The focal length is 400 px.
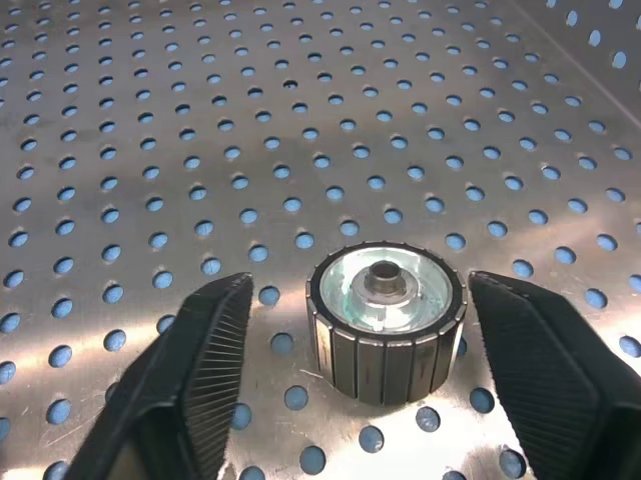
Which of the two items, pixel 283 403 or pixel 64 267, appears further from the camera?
pixel 64 267

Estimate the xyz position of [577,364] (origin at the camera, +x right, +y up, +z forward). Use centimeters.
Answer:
(4.3, -2.0, 6.3)

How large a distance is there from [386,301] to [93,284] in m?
0.104

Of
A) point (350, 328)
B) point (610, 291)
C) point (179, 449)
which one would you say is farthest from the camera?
point (610, 291)

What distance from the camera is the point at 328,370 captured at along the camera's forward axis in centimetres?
10.5

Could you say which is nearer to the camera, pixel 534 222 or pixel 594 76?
pixel 534 222

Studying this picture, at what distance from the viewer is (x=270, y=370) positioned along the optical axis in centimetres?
11.8

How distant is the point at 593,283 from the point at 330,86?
0.450 ft

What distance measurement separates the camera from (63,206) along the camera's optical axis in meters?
0.158

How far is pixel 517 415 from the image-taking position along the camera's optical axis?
0.252 ft

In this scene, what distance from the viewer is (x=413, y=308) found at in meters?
0.099

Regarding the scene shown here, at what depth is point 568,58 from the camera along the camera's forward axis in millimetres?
194

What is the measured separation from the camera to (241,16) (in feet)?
0.742

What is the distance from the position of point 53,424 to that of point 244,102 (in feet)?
0.483

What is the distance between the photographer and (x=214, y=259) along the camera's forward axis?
142mm

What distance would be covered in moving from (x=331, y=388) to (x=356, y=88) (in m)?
0.138

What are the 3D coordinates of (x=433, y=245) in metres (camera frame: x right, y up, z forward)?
(0.042, -0.002, 0.140)

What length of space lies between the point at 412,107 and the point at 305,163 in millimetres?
58

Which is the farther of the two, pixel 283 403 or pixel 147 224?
pixel 147 224

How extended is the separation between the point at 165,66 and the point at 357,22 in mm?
107

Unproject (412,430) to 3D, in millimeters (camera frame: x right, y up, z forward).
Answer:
(27, -52, 107)

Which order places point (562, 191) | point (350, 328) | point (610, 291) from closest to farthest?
point (350, 328) < point (610, 291) < point (562, 191)

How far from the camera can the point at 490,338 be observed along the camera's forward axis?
9.0 centimetres
